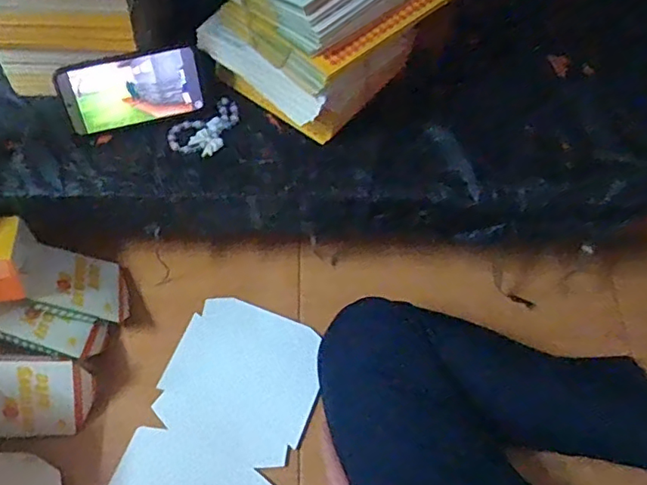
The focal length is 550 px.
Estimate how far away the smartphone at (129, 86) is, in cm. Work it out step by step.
Edges: (62, 102), (198, 72)
Physical size across the view ≈ 15.8 cm
Size in pixels = √((198 − 62)² + (102 − 72)²) = 139 px
Depth = focal length × physical size / size in pixels = 550 × 15.8 / 139 = 62.5 cm
